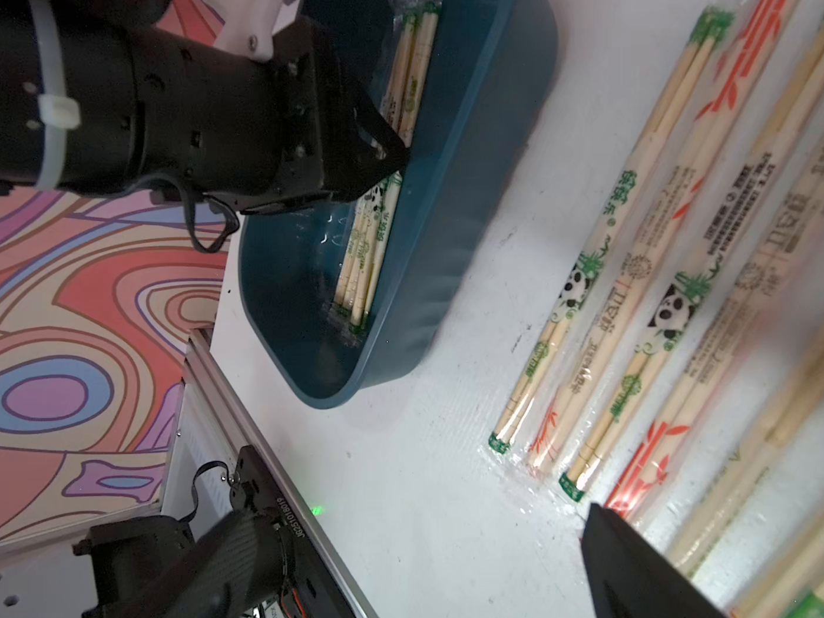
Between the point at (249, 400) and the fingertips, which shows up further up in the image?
the point at (249, 400)

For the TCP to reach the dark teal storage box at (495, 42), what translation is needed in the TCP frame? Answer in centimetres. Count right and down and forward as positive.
(+2.6, -10.5, +12.0)

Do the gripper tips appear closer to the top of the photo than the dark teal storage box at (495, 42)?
no

